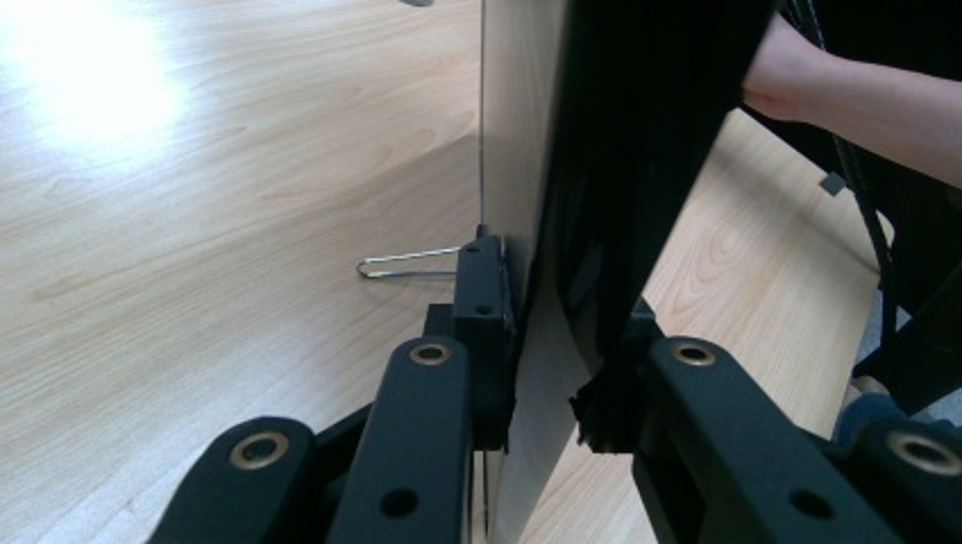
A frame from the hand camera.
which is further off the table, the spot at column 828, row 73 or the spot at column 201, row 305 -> It's the spot at column 828, row 73.
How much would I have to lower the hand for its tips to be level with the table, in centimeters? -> I'd estimate 15.3 cm.
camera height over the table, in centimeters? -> The camera is at 24.2 cm.
